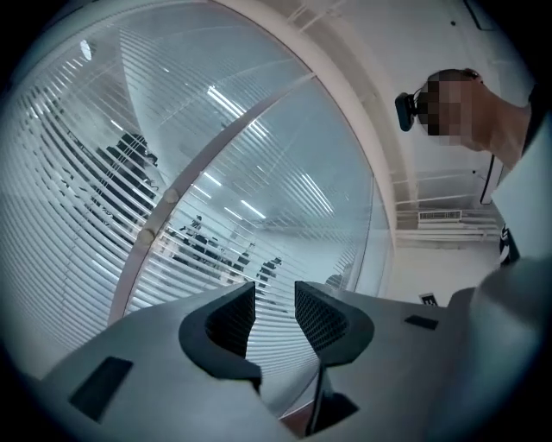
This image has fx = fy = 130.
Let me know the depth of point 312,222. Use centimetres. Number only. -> 49.4
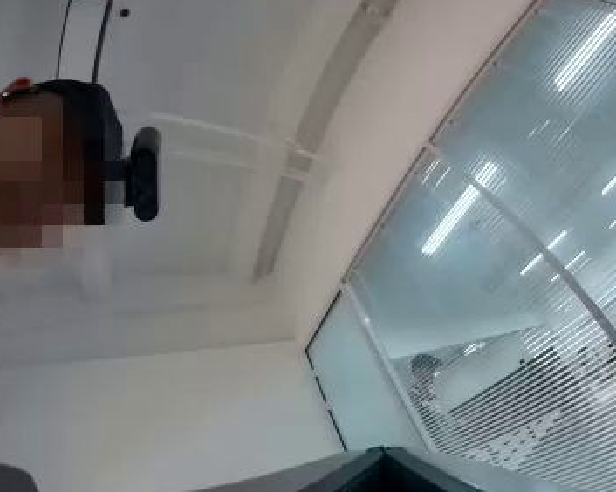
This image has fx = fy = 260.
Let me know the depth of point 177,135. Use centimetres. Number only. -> 178.7
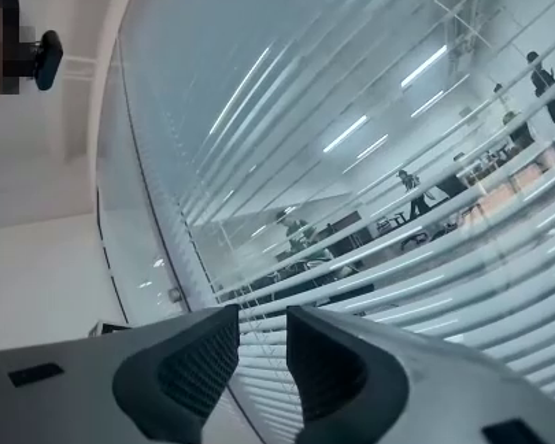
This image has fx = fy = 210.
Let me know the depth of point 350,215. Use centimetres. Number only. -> 18.6
